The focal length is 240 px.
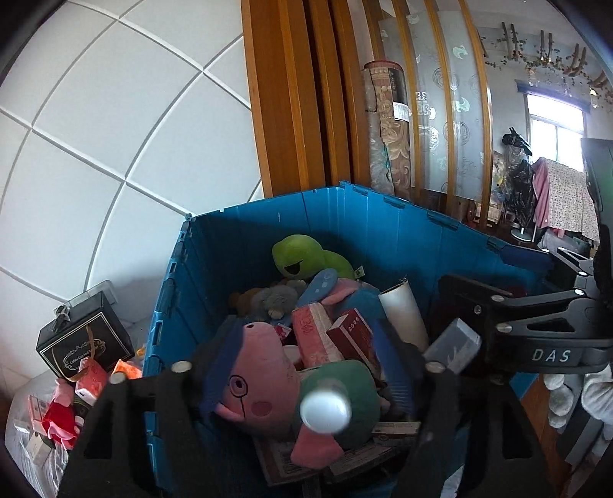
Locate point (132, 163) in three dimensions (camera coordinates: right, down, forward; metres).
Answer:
(-0.488, -0.268, 0.492)

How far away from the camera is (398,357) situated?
84mm

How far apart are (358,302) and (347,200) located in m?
0.304

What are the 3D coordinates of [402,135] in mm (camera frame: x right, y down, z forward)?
(466, -593, 956)

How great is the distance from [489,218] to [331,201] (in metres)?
3.207

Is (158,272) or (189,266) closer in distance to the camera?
(189,266)

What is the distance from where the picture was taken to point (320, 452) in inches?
5.74

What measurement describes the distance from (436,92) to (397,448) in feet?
4.783

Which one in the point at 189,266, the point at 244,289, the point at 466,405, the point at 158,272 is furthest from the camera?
the point at 158,272

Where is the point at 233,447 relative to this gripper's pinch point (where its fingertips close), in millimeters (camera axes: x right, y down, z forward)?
(-70, 148, 35)

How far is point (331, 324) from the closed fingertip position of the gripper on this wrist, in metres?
0.196

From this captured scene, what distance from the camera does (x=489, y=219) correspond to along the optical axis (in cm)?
252.6

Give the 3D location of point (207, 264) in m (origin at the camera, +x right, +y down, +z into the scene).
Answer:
(-0.203, 0.011, 0.460)

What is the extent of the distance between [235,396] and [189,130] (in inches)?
27.68

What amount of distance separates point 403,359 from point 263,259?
20.03 inches

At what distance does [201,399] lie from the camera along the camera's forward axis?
0.215 feet

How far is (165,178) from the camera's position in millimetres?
575

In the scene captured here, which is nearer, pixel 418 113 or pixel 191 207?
pixel 191 207

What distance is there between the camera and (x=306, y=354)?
278 millimetres

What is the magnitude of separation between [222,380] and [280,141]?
0.724 m

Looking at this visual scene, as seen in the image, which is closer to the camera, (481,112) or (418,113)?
(481,112)

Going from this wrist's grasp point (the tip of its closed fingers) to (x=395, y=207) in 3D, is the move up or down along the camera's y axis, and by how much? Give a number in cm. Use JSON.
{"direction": "up", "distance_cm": 12.8}

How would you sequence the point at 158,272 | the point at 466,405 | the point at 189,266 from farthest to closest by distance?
the point at 158,272
the point at 189,266
the point at 466,405

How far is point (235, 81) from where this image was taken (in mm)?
593

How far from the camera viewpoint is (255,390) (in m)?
0.183

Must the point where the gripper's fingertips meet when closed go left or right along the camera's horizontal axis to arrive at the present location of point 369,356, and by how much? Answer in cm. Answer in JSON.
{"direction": "right", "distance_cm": 7.7}

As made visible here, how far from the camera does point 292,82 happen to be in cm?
59.8
